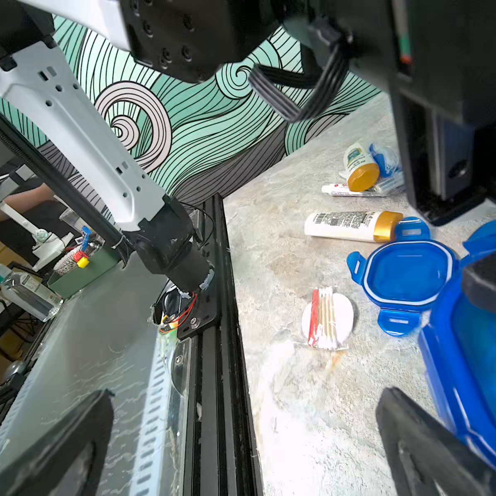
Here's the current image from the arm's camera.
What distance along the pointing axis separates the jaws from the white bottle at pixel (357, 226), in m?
Around 0.254 m forward.
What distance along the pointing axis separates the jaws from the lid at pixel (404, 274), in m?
Around 0.183 m forward.
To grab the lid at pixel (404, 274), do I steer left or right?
Right for the lid at pixel (404, 274).
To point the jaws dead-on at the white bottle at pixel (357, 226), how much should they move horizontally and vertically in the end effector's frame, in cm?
The gripper should go 14.1 cm to the right and 4.5 cm down.
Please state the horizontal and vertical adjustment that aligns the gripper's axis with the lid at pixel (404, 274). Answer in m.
The in-plane displacement from the gripper axis to the lid at pixel (404, 274) amounts to 0.167 m to the right and 0.066 m down.
